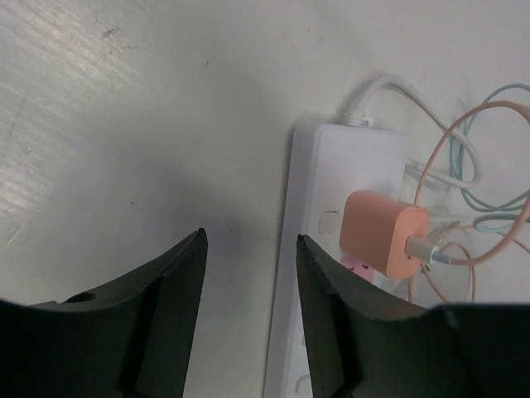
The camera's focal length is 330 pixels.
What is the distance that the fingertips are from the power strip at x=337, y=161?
That's about 8.1 cm.
